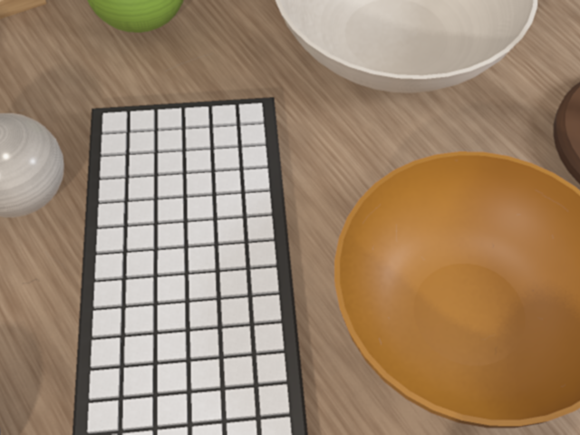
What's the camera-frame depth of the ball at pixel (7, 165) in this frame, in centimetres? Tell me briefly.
47.4 centimetres from the camera.
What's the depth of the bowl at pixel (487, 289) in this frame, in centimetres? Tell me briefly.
48.9 centimetres from the camera.
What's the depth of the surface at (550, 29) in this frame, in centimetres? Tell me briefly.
61.6 centimetres from the camera.
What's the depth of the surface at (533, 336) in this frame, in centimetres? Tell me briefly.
47.1 centimetres from the camera.
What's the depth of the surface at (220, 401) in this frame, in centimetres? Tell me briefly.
44.0 centimetres from the camera.
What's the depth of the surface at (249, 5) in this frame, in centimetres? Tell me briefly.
62.9 centimetres from the camera.
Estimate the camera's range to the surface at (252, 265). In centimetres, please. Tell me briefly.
Approximately 48.5 centimetres.
